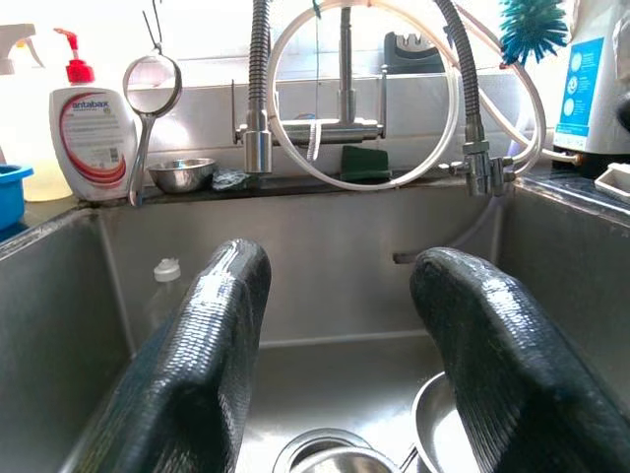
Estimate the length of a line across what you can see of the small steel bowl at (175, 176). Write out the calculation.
Actual span ≈ 7.2 cm
Endpoints: (152, 179), (213, 173)
Span in the image = √((213 − 152)² + (179 − 173)²) = 61 px
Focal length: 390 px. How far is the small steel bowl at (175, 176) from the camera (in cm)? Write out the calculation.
Depth = focal length × actual span / span in the image = 390 × 7.2 / 61 = 46.0 cm
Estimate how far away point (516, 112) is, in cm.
50.9
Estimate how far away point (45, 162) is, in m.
0.472
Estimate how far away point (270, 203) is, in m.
0.489
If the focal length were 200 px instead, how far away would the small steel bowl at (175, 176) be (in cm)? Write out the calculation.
Depth = focal length × actual span / span in the image = 200 × 7.2 / 61 = 23.6 cm
